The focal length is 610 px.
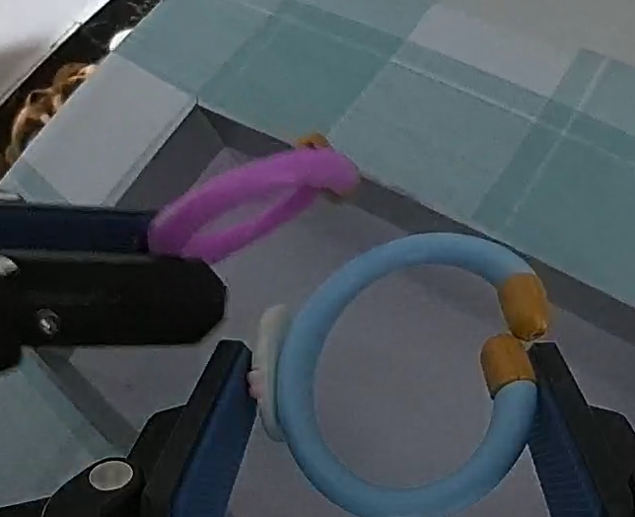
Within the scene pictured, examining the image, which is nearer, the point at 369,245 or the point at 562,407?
the point at 562,407

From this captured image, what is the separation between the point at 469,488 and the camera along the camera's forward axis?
0.095 m

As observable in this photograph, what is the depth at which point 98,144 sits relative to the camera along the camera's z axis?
28.0 centimetres

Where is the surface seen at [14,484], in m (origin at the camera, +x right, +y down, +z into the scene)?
(-0.128, 0.096, 0.219)

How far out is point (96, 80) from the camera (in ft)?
0.987

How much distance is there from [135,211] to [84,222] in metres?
0.013

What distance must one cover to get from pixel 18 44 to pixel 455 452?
3.152ft

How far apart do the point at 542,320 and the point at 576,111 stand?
0.140m

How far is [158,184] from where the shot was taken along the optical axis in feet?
0.629

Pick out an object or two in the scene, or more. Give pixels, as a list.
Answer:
- purple bracelet (255, 203)
- light blue bracelet (333, 476)

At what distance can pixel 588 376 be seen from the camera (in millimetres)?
166

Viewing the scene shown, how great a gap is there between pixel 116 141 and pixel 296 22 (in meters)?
0.103

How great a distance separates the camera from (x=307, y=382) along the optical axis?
0.381ft

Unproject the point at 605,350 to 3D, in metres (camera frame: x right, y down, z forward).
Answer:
(0.078, 0.027, 0.152)

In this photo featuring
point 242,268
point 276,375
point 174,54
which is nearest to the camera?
point 276,375

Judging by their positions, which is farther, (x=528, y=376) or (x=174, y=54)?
(x=174, y=54)

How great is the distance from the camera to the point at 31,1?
83.7 centimetres

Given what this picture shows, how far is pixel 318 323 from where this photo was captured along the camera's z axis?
0.394 feet
